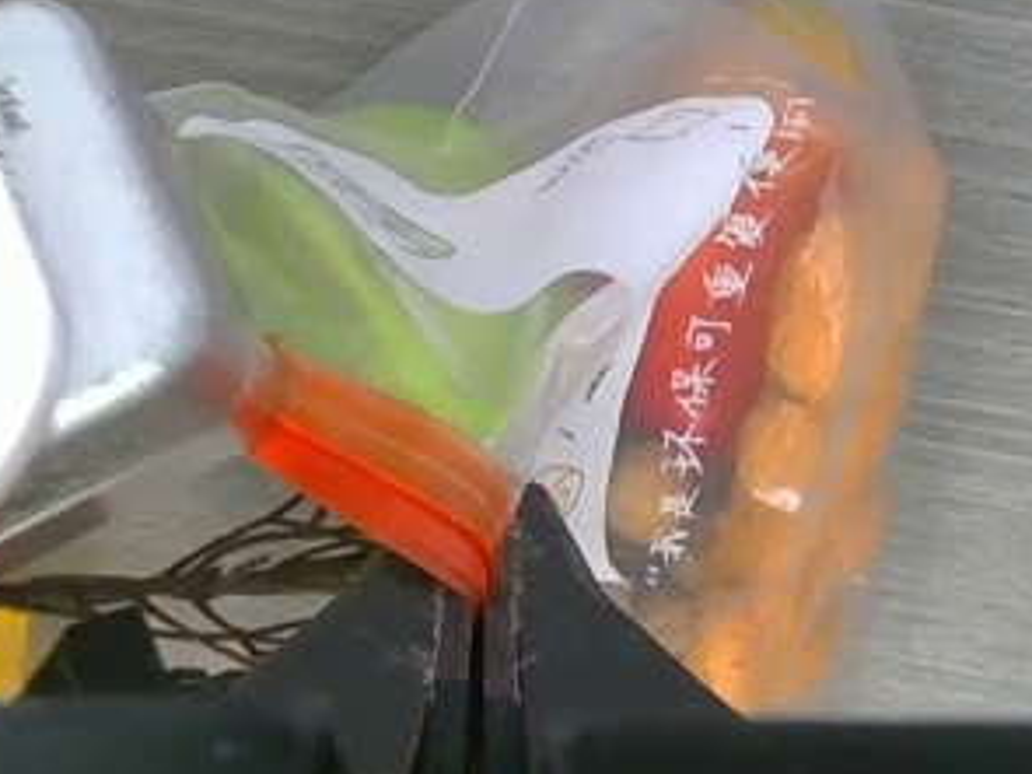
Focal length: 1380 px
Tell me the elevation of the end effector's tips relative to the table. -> 20.5 cm
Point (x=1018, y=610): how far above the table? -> 0.0 cm
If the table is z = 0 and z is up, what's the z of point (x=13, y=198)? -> 24.6 cm
